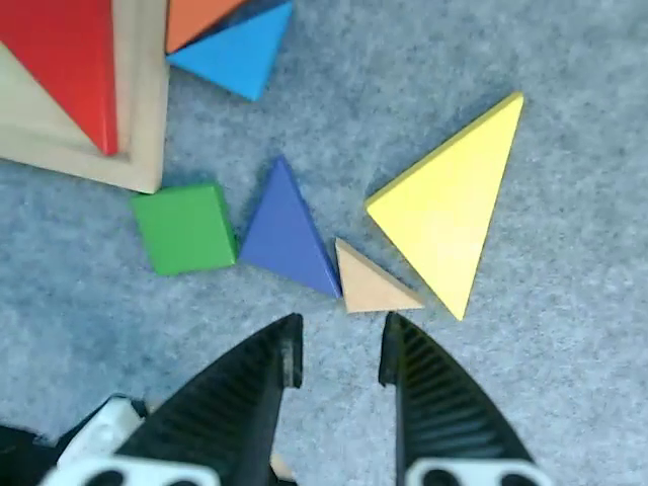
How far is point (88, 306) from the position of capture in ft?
0.709

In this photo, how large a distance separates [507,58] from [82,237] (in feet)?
0.612

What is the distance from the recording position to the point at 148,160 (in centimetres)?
17.5

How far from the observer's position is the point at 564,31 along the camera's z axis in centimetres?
15.6

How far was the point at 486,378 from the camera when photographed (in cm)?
22.1

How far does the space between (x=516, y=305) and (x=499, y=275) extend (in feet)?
0.057

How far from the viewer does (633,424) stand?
0.228 meters

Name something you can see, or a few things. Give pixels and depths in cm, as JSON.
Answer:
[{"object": "yellow triangle", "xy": [451, 213], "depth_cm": 17.8}, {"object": "green square", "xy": [184, 228], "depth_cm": 18.6}, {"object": "small tan triangle", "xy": [374, 287], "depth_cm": 19.3}, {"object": "dark blue triangle", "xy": [285, 233], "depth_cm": 18.5}]

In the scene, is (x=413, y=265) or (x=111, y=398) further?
(x=111, y=398)

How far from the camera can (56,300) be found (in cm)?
21.6

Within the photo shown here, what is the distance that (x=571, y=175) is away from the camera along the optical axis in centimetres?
17.6

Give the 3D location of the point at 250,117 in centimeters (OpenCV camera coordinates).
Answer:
(-3.2, -4.8, 17.5)

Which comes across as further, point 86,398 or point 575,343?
point 86,398

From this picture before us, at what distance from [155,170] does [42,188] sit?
0.056 meters

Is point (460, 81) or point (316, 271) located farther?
point (316, 271)

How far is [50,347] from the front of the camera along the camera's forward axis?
0.748 ft

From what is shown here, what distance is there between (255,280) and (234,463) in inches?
5.23

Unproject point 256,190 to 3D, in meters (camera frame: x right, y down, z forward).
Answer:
(-0.032, -0.022, 0.187)
